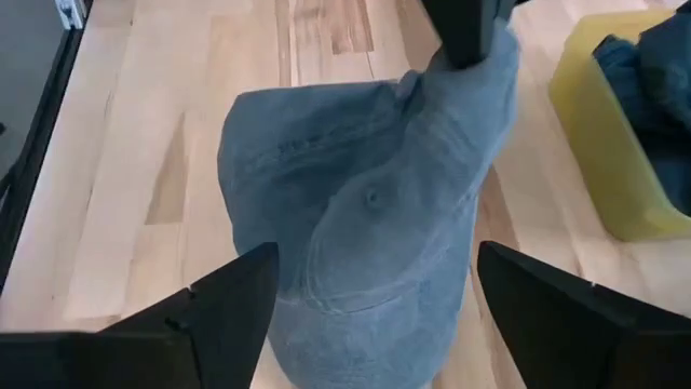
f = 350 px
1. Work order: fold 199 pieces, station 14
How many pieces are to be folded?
199 pieces
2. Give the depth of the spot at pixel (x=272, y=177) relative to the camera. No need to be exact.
147 millimeters from the camera.
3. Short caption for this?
Gripper over blue fabric on wood
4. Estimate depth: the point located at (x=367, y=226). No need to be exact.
127 millimeters from the camera.
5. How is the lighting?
Bright enough to see clearly
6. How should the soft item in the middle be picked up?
Pinch a fold and lift
